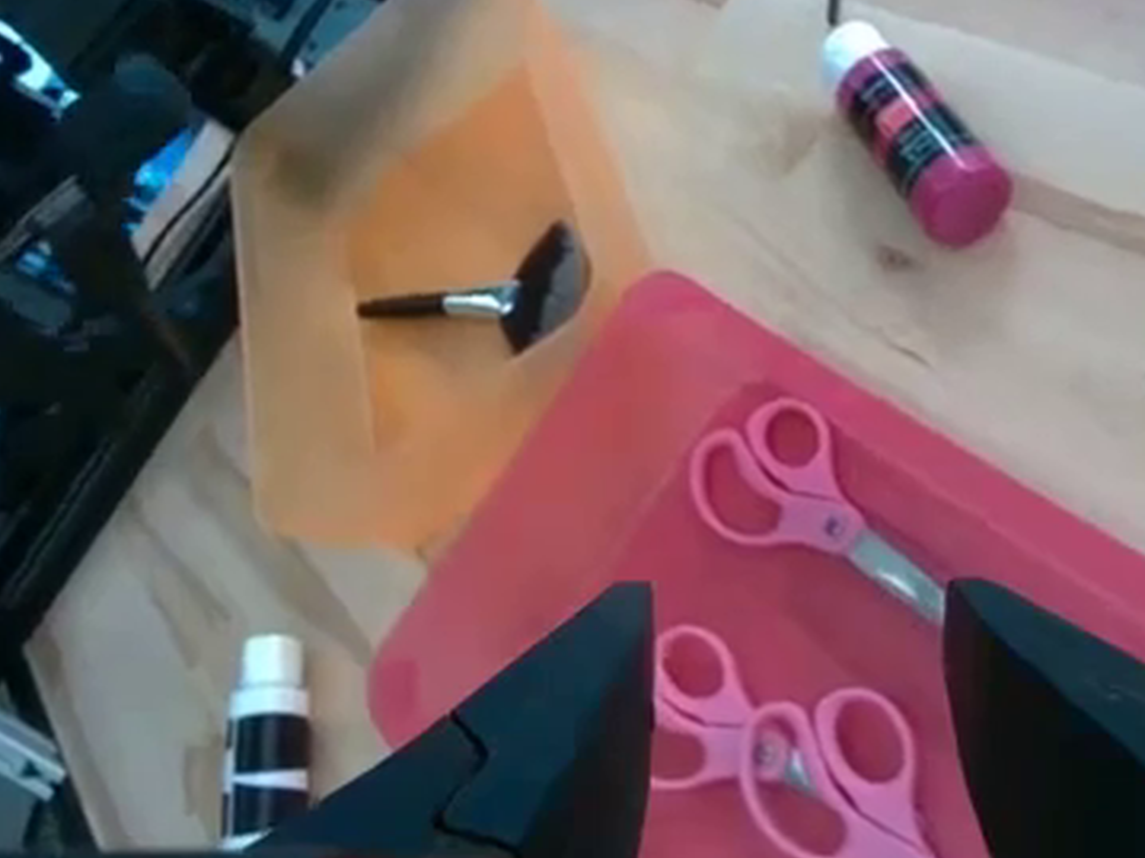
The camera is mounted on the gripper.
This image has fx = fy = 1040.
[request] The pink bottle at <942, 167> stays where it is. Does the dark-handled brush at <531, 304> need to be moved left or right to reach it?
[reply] right
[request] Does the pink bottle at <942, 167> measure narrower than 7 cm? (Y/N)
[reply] Y
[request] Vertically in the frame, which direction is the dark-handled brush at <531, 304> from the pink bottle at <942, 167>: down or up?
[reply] down
